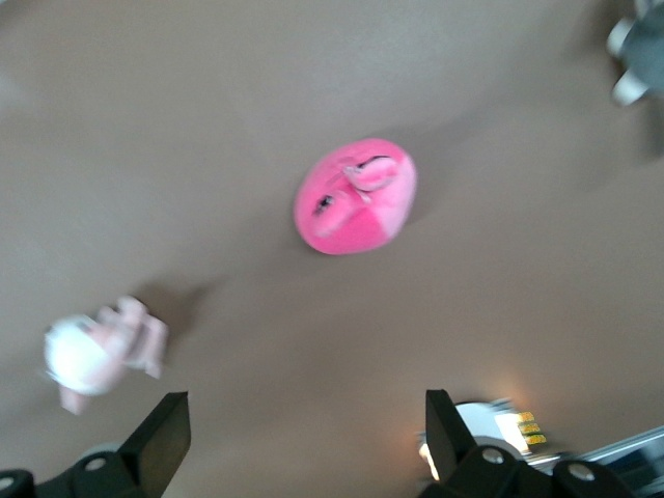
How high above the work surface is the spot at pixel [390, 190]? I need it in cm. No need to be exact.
Its height is 8 centimetres.
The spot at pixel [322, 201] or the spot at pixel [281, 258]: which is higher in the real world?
The spot at pixel [322, 201] is higher.
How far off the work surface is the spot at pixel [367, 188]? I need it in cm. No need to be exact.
Its height is 9 centimetres.
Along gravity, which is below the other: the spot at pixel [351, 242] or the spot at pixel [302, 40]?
The spot at pixel [302, 40] is lower.
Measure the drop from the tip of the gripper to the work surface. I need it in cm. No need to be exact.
The tips are 51 centimetres up.
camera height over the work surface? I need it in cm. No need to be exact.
The camera is at 65 centimetres.
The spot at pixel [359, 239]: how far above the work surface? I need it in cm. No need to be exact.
It's 5 centimetres up.
